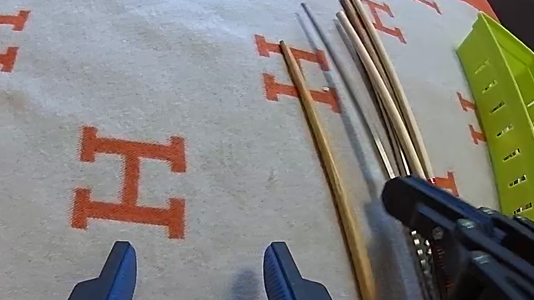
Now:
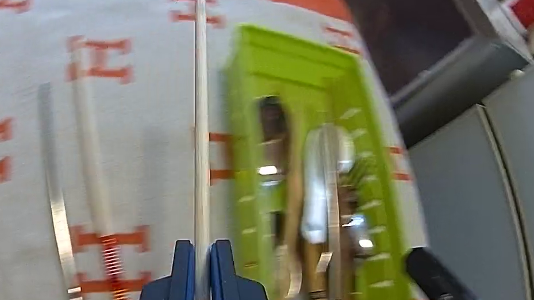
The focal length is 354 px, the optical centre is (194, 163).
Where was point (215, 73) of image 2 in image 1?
[452, 51]
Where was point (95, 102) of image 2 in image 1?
[387, 53]
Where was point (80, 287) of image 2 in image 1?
hidden
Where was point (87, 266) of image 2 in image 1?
hidden
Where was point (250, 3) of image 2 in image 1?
out of view
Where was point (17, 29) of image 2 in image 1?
out of view
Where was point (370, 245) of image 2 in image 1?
out of view
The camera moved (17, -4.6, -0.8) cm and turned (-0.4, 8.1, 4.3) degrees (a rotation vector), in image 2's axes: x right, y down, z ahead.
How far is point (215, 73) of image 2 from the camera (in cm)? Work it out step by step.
Match in image 1: (452, 51)
Lens distortion: too large to triangulate
Depth ≈ 28.2 cm
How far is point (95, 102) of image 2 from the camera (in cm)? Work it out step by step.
Match in image 1: (387, 53)
Lens distortion: too large to triangulate
Depth ≈ 24.1 cm
